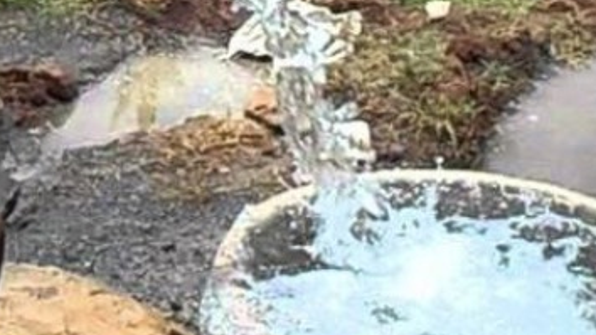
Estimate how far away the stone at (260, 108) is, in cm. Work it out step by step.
Opposite edges: (266, 85), (267, 128)
True size ≈ 12.5 cm
Size in the image = sqrt((267 - 266)^2 + (128 - 85)^2) = 43 px
Focal length ≈ 1510 px
Distance = focal length * true size / size in the image = 1510 * 12.5 / 43 = 439.0 cm
